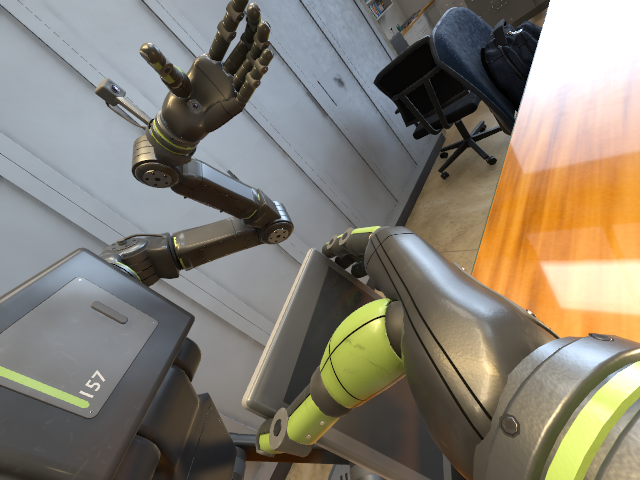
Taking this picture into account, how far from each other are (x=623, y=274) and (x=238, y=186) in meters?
0.58

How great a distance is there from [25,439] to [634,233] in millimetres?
734

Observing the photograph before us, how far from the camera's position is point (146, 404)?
371 millimetres

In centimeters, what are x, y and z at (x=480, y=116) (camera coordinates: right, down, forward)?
(148.2, -114.0, 236.4)

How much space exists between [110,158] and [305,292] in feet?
4.16

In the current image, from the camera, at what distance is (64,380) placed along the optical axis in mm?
320

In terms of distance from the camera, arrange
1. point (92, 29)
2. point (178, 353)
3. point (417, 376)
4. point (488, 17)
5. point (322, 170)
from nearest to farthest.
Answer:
point (417, 376)
point (178, 353)
point (92, 29)
point (322, 170)
point (488, 17)

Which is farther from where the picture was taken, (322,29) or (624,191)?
(322,29)

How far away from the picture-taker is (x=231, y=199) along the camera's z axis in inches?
19.65

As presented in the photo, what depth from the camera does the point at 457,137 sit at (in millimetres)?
2403

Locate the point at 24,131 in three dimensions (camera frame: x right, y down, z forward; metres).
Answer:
(-1.064, -0.391, 0.922)

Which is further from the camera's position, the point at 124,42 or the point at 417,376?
the point at 124,42

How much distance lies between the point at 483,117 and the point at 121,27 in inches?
103.88

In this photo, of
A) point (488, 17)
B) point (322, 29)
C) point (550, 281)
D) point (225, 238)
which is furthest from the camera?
point (488, 17)

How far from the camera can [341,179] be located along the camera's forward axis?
1.74 m

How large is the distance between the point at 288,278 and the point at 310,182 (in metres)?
0.61

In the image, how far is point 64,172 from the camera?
97.0 cm

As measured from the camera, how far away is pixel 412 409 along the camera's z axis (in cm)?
19.5

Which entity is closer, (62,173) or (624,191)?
(624,191)

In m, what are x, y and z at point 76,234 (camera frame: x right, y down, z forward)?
(-0.923, -0.021, 0.970)

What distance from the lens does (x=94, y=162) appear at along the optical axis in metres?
1.02

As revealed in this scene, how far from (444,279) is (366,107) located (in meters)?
2.16

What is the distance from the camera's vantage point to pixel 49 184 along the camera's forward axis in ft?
3.07
